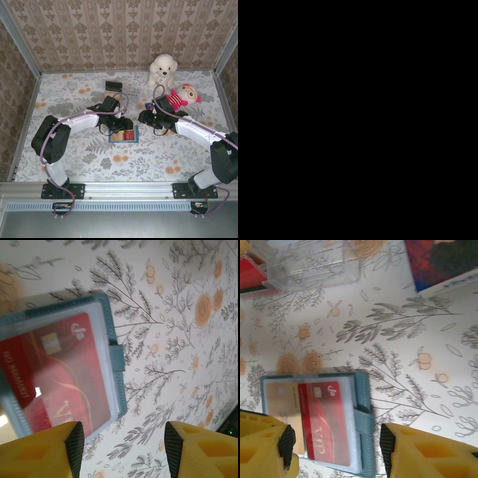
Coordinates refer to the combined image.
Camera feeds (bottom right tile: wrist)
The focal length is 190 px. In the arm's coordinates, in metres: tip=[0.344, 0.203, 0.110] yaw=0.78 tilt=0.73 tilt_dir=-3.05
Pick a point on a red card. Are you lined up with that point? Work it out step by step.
Red card: pixel (326, 428)
Spot straight below the gripper: (397, 397)
Offset right in the image ≈ -0.070 m
Offset up in the image ≈ -0.036 m
Image right, in the arm's axes = (cos(yaw), sin(yaw)) = (cos(0.78), sin(0.78)) = (0.711, 0.703)
Image up, in the arm's axes = (-sin(yaw), cos(yaw)) = (-0.703, 0.711)
Move = offset right × image right + offset up × image up = -0.070 × (0.711, 0.703) + (-0.036) × (-0.703, 0.711) = (-0.024, -0.075) m
Goal = tip + move = (0.344, 0.203) + (-0.024, -0.075) = (0.320, 0.128) m
Distance to move = √((-0.024)² + (-0.075)²) = 0.079 m
Lined up (within 0.02 m)? 0.079 ≥ 0.02, so no
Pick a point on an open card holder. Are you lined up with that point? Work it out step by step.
Open card holder: pixel (364, 421)
Spot straight below the gripper: (397, 397)
Offset right in the image ≈ -0.027 m
Offset up in the image ≈ -0.022 m
Image right, in the arm's axes = (cos(yaw), sin(yaw)) = (cos(0.78), sin(0.78)) = (0.711, 0.703)
Image up, in the arm's axes = (-sin(yaw), cos(yaw)) = (-0.703, 0.711)
Move = offset right × image right + offset up × image up = -0.027 × (0.711, 0.703) + (-0.022) × (-0.703, 0.711) = (-0.004, -0.035) m
Goal = tip + move = (0.344, 0.203) + (-0.004, -0.035) = (0.340, 0.168) m
Distance to move = √((-0.004)² + (-0.035)²) = 0.035 m
Lined up (within 0.02 m)? 0.035 ≥ 0.02, so no
